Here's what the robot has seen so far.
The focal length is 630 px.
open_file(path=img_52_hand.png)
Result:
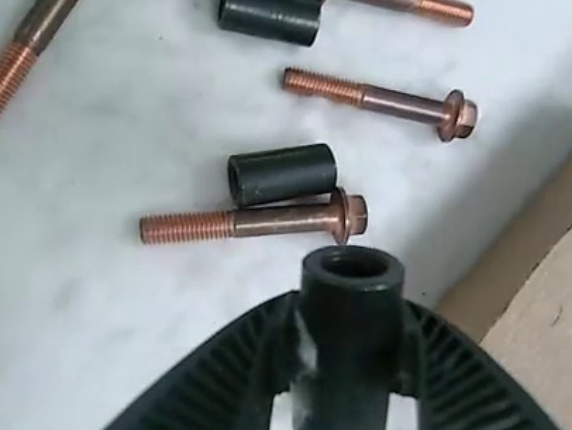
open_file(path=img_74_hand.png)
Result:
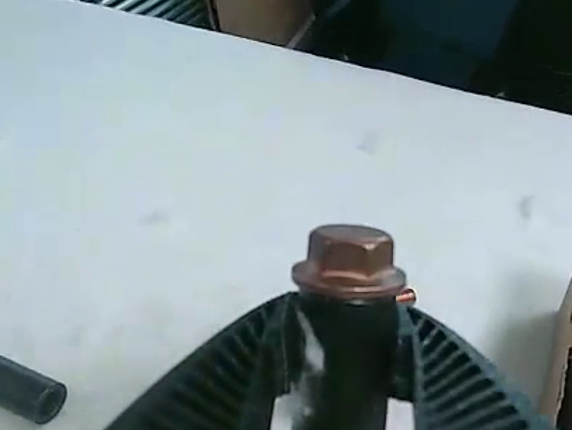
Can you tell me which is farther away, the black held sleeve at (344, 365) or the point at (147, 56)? point at (147, 56)
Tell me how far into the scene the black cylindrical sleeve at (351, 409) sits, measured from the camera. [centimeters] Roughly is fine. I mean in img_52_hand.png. 12
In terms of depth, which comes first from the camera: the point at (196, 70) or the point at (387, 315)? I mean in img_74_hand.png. point at (387, 315)
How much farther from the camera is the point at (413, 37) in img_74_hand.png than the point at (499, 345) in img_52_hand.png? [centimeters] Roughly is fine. 26
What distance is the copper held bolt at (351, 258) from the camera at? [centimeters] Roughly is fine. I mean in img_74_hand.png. 12
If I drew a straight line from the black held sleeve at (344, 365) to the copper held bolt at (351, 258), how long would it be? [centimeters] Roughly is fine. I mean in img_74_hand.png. 2
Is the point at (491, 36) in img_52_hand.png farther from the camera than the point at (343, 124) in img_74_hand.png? nope
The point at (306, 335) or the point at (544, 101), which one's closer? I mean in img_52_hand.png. point at (306, 335)
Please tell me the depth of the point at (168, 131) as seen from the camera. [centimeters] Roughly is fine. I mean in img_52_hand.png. 22
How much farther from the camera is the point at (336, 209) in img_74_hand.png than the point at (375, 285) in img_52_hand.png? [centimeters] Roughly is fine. 25
